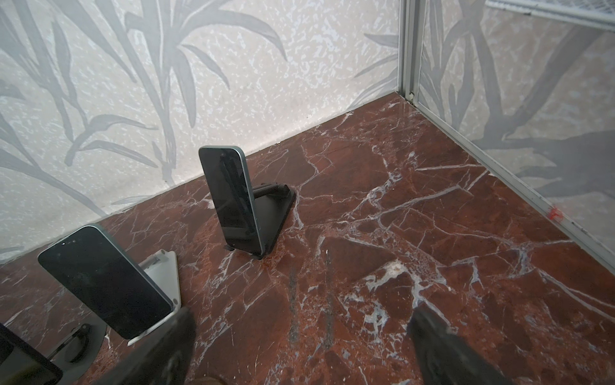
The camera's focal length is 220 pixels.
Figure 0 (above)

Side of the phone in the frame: left.
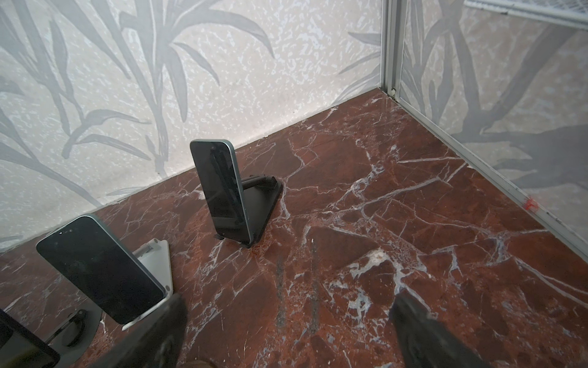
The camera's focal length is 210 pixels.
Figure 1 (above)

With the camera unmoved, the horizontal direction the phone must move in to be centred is right.
